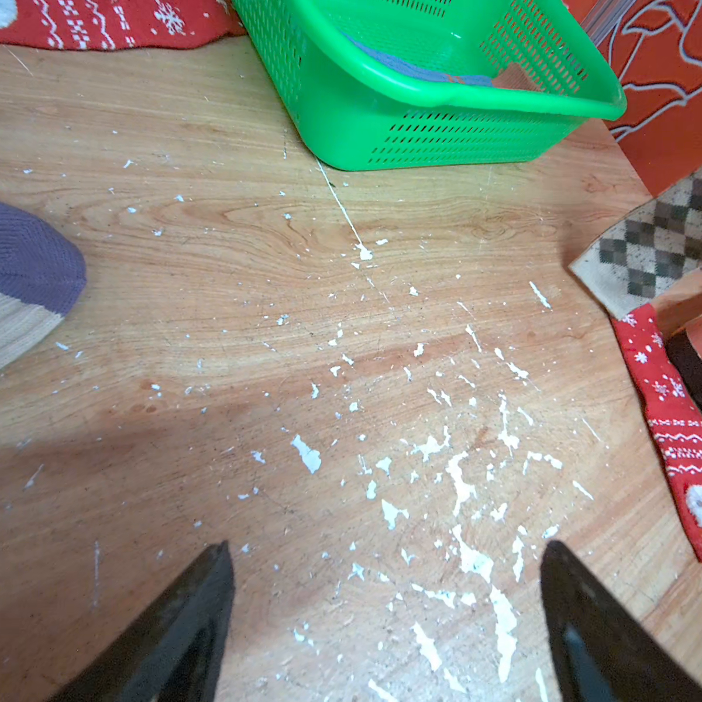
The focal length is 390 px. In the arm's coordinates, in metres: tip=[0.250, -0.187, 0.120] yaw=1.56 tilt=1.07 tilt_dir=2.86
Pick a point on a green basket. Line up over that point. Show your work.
Green basket: at (372, 118)
Spot straight below the gripper: (280, 577)
Offset right in the picture ≈ 0.013 m
Offset up in the picture ≈ 0.236 m
Picture right, in the arm's axes = (cos(yaw), sin(yaw)) = (cos(1.56), sin(1.56)) = (0.011, 1.000)
Picture up, in the arm's axes = (-sin(yaw), cos(yaw)) = (-1.000, 0.011)
Move = offset right * picture right + offset up * picture up = 0.013 * (0.011, 1.000) + 0.236 * (-1.000, 0.011) = (-0.236, 0.016) m
New position = tip + move = (0.250, -0.187) + (-0.236, 0.016) = (0.014, -0.171) m
Distance to move = sqrt((-0.236)^2 + 0.016^2) = 0.237 m
Lined up before the move (within 0.02 m)? 0.237 >= 0.02, so no
